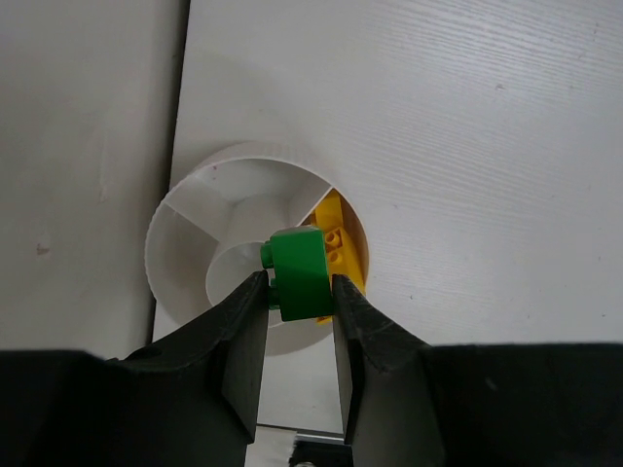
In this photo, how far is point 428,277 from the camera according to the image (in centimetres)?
37.4

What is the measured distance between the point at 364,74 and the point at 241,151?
0.122 m

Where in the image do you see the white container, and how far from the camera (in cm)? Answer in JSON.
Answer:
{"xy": [195, 244], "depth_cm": 31.5}

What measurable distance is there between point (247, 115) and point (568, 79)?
10.42 inches

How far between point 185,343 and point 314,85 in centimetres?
26.3

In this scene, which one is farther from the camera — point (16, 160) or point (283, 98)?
point (283, 98)

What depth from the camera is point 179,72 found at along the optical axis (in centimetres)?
29.5

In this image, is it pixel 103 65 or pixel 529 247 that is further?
pixel 529 247

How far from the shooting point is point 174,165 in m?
0.315

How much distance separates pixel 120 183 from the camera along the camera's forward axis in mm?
242

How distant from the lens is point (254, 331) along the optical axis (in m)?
0.110

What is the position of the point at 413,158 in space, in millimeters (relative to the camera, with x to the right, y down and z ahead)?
(85, -69, 327)

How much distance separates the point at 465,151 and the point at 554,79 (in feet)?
0.289

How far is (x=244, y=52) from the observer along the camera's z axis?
0.286 m

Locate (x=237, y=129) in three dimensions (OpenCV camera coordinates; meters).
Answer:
(-0.063, -0.088, 0.308)

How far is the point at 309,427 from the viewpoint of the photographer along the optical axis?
44.2 cm

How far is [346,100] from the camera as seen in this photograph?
30.5 cm

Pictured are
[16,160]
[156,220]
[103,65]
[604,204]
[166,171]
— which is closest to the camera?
[16,160]
